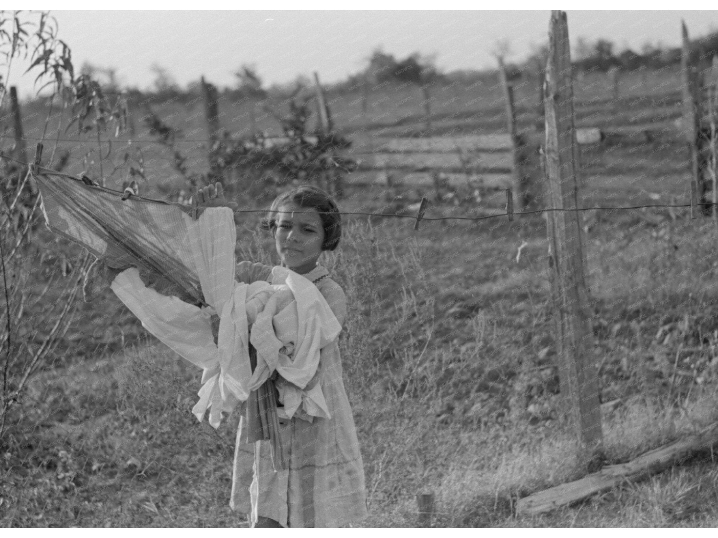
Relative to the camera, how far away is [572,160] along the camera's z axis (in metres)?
3.74

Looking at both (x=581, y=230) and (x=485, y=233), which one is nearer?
(x=581, y=230)

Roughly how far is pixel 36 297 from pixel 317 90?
2760 millimetres

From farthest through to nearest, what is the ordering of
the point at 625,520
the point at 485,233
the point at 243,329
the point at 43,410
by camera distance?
the point at 485,233
the point at 43,410
the point at 625,520
the point at 243,329

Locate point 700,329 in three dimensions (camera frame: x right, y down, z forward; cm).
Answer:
(185, 33, 490)

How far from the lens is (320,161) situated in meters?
5.69

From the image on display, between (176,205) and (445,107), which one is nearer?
(176,205)

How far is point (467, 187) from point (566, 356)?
9.31 feet

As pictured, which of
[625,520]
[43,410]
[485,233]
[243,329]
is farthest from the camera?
[485,233]

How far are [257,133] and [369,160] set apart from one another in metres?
1.50

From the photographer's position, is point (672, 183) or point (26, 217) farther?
point (672, 183)

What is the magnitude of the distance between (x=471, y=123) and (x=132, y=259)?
526cm

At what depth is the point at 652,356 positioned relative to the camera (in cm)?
481

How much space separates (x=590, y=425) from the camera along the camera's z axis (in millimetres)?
3836

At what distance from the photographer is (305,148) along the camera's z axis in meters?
5.57

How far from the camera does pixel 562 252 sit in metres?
3.76

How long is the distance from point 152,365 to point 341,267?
0.91 m

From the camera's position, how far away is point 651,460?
3.83 meters

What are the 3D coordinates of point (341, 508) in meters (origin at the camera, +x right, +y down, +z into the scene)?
(-0.04, 0.62, 2.32)

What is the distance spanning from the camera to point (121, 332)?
405cm

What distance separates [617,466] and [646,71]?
409 cm

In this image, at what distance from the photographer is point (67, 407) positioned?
4423mm

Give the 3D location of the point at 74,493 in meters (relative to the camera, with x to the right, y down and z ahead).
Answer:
(-1.26, 0.99, 3.98)
